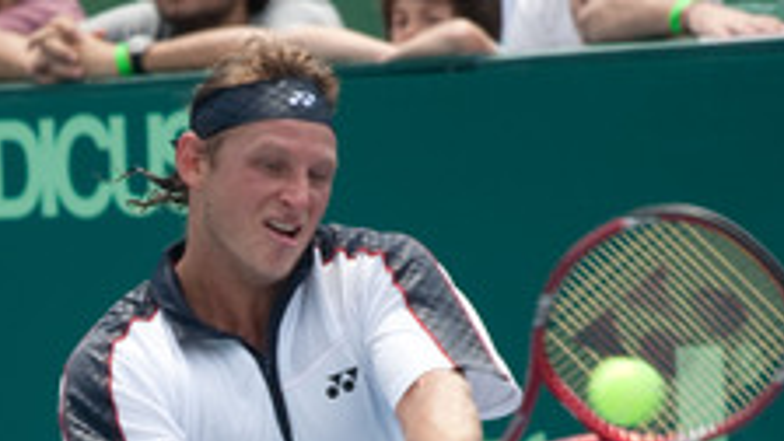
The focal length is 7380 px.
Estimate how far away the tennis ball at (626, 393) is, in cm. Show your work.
Edge pixels: (585, 393), (666, 393)
Real span ~ 10.3 cm
Apparent span = 666 - 585 = 81 px
Depth = focal length * real span / apparent span = 7380 * 10.3 / 81 = 938.4 cm
